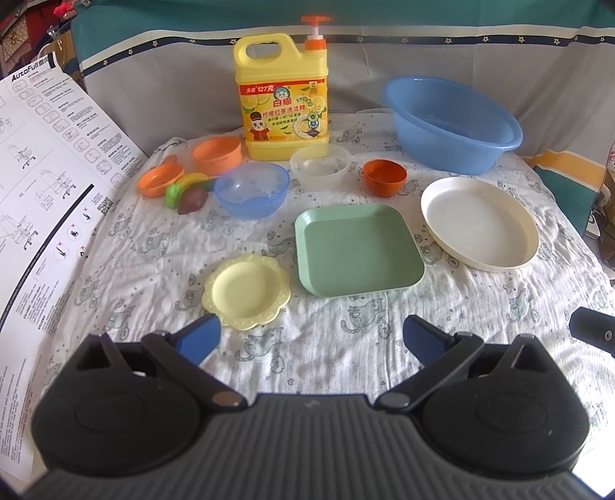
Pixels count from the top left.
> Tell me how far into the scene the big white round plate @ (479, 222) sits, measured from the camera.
14.3 inches
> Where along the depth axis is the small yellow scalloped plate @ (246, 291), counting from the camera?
12.1 inches
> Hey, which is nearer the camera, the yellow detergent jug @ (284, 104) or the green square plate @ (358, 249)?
the green square plate
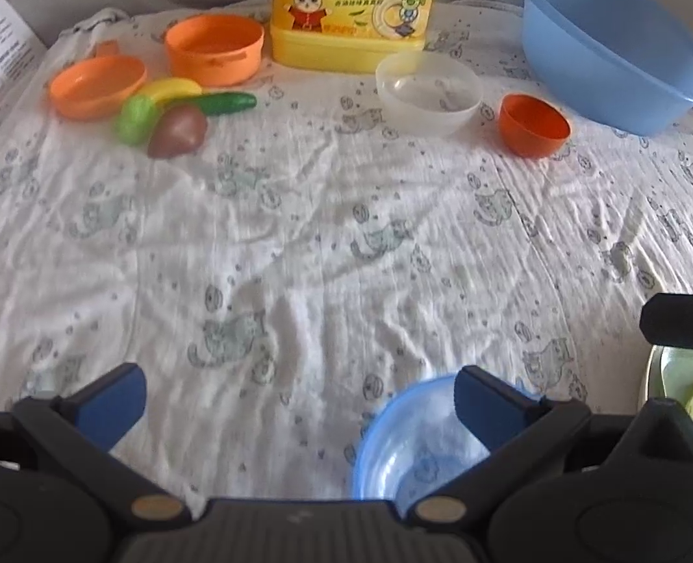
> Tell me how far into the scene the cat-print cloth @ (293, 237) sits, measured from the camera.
12.1 inches
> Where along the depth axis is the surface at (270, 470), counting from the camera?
8.7 inches
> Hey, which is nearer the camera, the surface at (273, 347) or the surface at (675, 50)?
the surface at (273, 347)
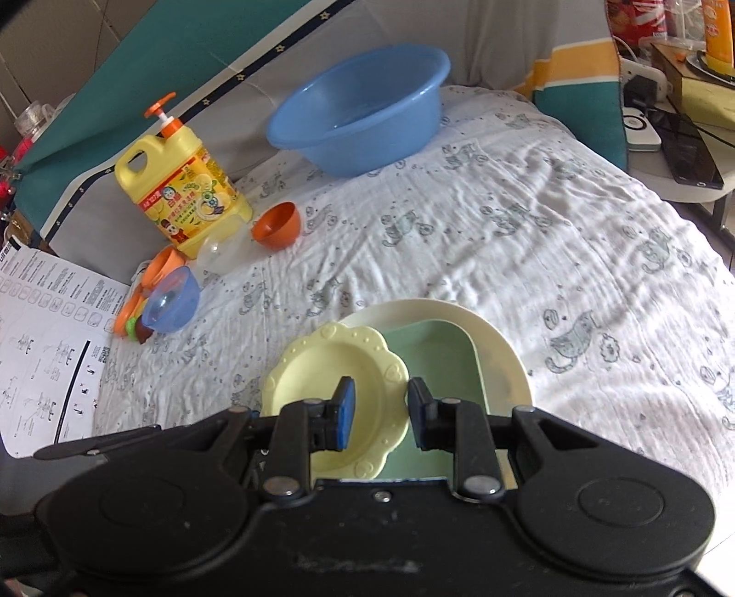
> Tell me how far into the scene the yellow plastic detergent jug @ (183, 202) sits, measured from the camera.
17.6 inches
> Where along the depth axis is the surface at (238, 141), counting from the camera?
21.5 inches
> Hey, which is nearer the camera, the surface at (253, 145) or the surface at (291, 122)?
the surface at (291, 122)
